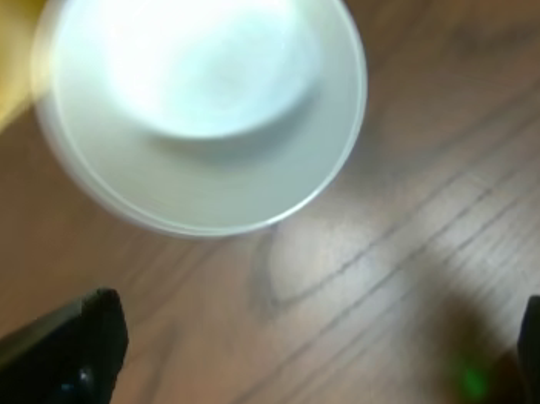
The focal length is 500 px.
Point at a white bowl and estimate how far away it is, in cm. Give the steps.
Location: (202, 52)
Opposite edges: (48, 77), (365, 77)
Size in the image = 365 - 48 = 317 px
Actual size ~ 12.7 cm
Distance from the camera = focal length * actual size / size in the image = 500 * 12.7 / 317 = 20.0 cm
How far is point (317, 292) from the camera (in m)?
0.265
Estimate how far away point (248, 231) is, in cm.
25.0
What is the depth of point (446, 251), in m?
0.264
